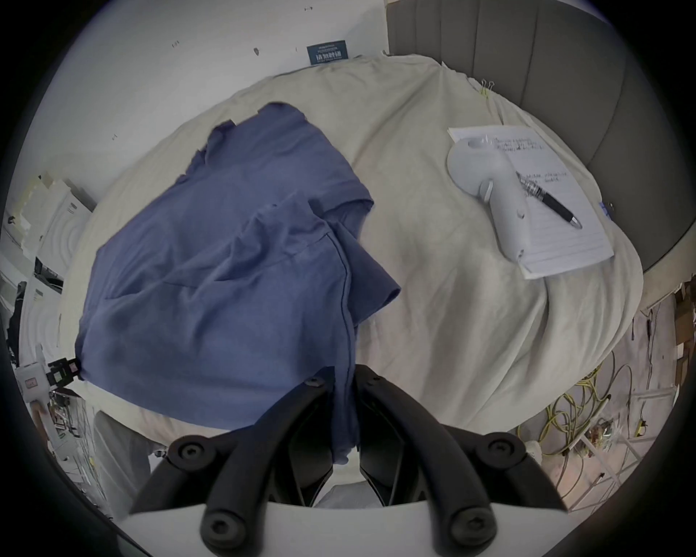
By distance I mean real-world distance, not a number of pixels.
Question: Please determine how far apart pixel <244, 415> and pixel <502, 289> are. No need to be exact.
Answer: About 22 cm.

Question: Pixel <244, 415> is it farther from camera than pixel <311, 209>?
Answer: No.

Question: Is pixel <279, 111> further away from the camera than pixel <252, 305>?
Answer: Yes.

